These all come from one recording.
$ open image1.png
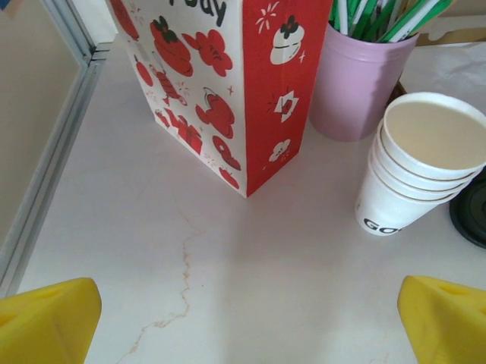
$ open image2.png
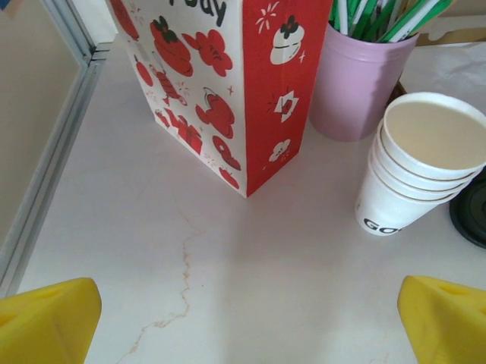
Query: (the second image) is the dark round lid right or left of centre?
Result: Right.
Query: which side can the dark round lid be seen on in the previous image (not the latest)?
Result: Right.
